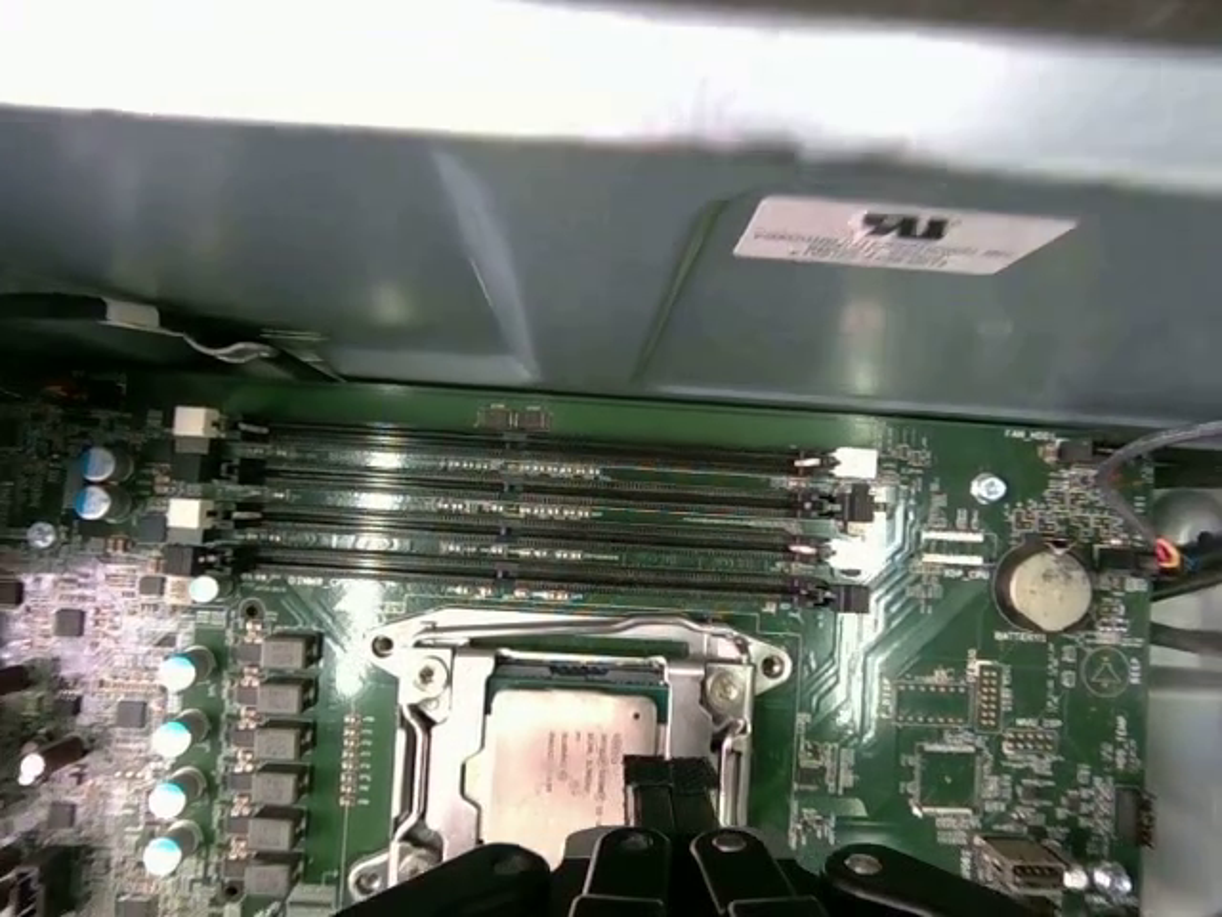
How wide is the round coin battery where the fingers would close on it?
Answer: 24 mm
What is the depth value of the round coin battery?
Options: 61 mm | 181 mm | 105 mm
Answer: 181 mm
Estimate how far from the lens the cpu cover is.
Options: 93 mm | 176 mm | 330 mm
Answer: 176 mm
